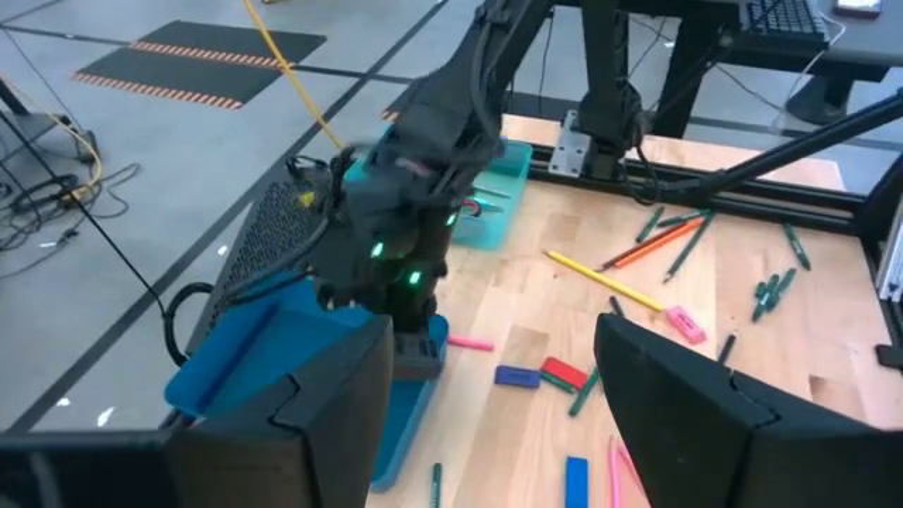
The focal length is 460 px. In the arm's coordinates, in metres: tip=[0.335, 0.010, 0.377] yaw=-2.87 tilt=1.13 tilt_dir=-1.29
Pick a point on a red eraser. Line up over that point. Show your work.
Red eraser: pixel (556, 367)
Spot straight below the gripper: below the image
Offset right in the image ~ 0.097 m
Offset up in the image ~ 0.215 m
Image right, in the arm's axes = (cos(yaw), sin(yaw)) = (cos(-2.87), sin(-2.87)) = (-0.963, -0.268)
Image up, in the arm's axes = (-sin(yaw), cos(yaw)) = (0.268, -0.963)
Move = offset right * image right + offset up * image up = 0.097 * (-0.963, -0.268) + 0.215 * (0.268, -0.963) = (-0.036, -0.233) m
Goal = tip + move = (0.335, 0.010) + (-0.036, -0.233) = (0.299, -0.223) m
Distance to move = sqrt((-0.036)**2 + (-0.233)**2) = 0.236 m
Lined up to begin with (within 0.02 m)? 0.236 >= 0.02, so no
